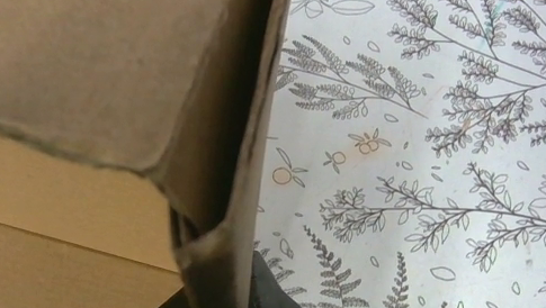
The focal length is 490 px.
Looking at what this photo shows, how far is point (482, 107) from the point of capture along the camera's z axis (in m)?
0.234

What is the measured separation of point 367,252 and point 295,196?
0.135ft

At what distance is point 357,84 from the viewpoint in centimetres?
24.1

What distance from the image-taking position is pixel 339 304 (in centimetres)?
21.4

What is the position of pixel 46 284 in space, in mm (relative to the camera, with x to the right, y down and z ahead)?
(-93, 54, 189)

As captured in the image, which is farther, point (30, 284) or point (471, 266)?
point (471, 266)

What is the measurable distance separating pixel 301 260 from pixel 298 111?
0.071 meters

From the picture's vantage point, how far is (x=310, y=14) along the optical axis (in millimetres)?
252

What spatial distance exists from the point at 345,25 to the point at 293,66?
0.108 feet

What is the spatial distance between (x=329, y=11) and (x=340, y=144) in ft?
0.225

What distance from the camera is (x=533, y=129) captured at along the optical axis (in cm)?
23.0

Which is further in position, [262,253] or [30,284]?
[262,253]

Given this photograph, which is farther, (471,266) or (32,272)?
(471,266)

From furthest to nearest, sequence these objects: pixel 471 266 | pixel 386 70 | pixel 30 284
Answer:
pixel 386 70
pixel 471 266
pixel 30 284

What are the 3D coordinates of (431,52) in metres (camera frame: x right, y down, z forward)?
(0.075, -0.048, 0.243)

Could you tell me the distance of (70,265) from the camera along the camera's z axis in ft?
0.624

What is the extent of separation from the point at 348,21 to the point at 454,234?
114 mm

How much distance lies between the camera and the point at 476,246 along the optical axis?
8.55 inches

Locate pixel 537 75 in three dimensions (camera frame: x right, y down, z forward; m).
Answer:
(0.121, -0.035, 0.236)

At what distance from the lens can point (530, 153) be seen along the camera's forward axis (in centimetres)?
22.7

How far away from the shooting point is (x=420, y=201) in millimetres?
224

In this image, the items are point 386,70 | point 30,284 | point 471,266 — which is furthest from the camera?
point 386,70

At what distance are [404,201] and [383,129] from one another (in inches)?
1.38
